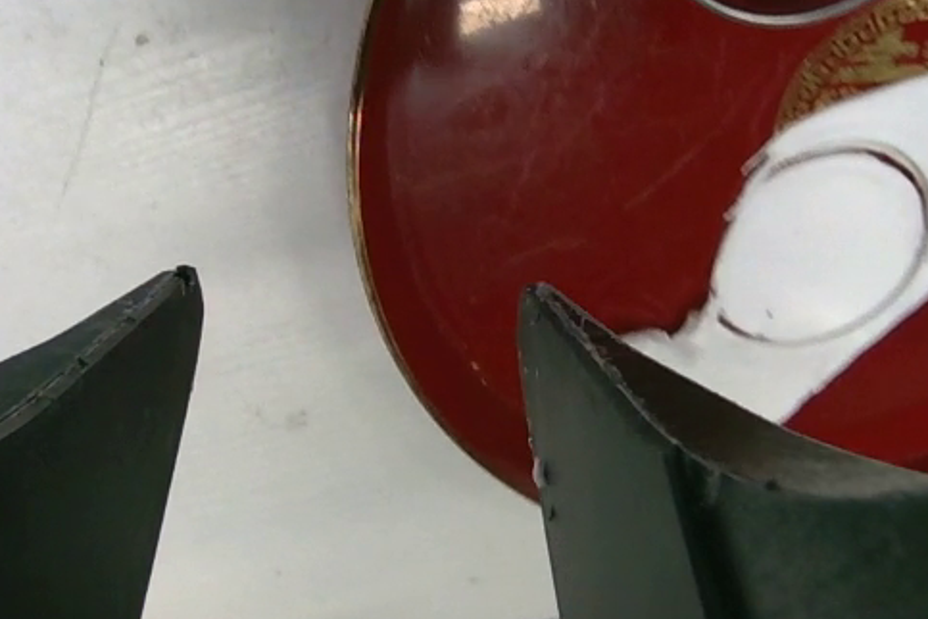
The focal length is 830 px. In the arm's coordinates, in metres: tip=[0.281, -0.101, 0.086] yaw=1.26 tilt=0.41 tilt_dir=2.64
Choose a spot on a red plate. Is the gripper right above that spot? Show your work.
Red plate: at (571, 102)
Spot straight below the gripper: (345, 155)
Offset right in the image ≈ 0.060 m
Offset up in the image ≈ 0.007 m
Image right, in the arm's axes = (cos(yaw), sin(yaw)) = (cos(1.26), sin(1.26)) = (0.306, 0.952)
Image up, in the arm's axes = (-sin(yaw), cos(yaw)) = (-0.952, 0.306)
Move = offset right * image right + offset up * image up = 0.060 * (0.306, 0.952) + 0.007 * (-0.952, 0.306) = (0.012, 0.059) m
Target = tip + move = (0.281, -0.101) + (0.012, 0.059) = (0.293, -0.042) m
Distance to move = sqrt(0.012^2 + 0.059^2) = 0.060 m
Lined up (within 0.02 m)? 0.060 >= 0.02, so no
